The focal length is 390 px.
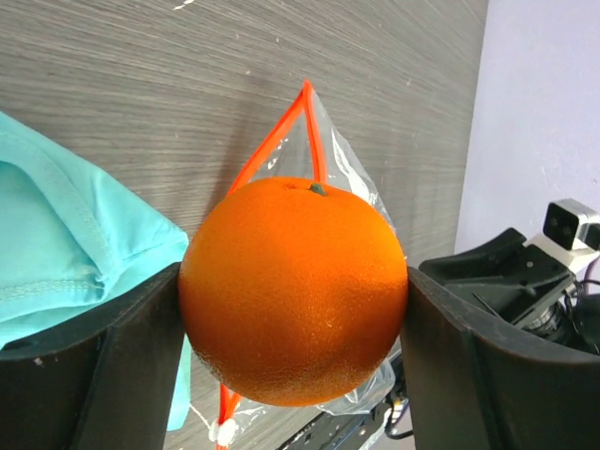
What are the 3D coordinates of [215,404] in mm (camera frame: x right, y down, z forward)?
(-67, 142, 305)

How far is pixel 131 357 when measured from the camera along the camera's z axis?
3.61 inches

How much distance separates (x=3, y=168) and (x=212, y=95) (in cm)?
13.3

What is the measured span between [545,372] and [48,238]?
0.643ft

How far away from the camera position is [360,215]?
0.395ft

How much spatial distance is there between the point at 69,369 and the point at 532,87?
88.1 cm

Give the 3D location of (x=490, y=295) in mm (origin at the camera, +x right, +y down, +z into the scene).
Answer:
(183, 67, 374)

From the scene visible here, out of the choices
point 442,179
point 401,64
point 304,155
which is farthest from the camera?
point 442,179

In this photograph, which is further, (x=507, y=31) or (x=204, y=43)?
(x=507, y=31)

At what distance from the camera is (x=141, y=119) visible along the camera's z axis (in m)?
0.220

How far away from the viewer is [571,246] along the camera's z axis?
38.0 centimetres

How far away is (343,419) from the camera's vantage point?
1.627 feet

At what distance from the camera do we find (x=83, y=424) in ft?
0.234

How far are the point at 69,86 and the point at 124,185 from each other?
0.185 feet

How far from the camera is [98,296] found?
197 mm

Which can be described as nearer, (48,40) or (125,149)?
(48,40)

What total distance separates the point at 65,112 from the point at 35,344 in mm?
155

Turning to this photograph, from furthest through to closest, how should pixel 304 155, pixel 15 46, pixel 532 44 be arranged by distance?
pixel 532 44
pixel 304 155
pixel 15 46

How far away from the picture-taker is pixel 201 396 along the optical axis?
29.1 cm

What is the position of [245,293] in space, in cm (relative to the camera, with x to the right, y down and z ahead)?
(-1.5, 1.8, 10.4)

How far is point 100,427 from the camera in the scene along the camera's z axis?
0.255 ft

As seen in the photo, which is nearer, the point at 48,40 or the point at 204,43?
the point at 48,40

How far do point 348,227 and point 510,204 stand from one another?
785 millimetres
